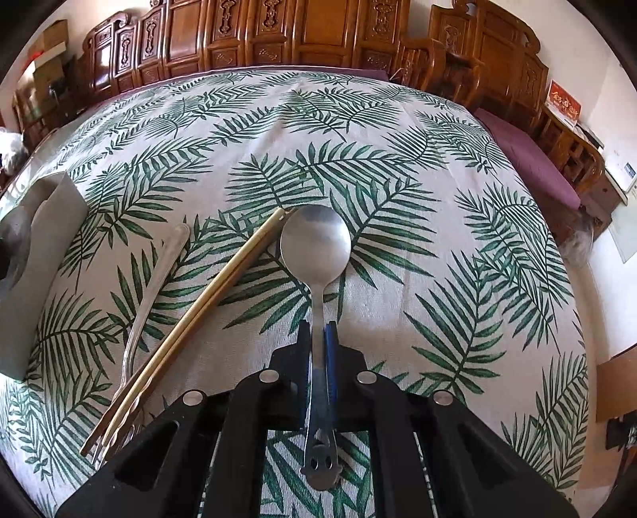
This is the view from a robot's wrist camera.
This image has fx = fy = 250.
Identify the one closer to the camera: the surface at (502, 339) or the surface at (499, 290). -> the surface at (502, 339)
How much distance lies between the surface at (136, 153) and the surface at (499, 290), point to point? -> about 0.400m
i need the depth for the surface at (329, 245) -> about 0.145m
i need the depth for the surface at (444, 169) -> about 0.221m
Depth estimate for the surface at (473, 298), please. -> about 0.145m
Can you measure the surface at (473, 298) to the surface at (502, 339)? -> about 0.038m
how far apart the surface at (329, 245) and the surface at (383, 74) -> about 1.006m
